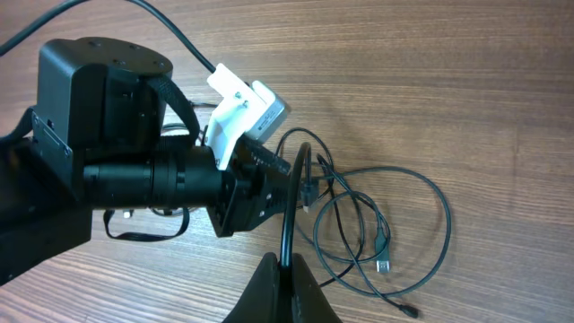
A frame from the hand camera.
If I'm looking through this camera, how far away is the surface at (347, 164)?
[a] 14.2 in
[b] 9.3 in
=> a
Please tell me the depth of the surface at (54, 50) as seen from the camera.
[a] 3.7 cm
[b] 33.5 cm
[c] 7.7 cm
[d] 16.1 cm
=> d
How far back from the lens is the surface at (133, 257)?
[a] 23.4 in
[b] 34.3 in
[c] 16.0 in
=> c
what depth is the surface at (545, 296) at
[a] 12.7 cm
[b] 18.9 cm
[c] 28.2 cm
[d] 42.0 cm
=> c
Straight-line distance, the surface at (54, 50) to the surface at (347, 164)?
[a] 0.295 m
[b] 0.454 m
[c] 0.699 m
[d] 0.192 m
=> a
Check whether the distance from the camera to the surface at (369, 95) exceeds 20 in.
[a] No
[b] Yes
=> a
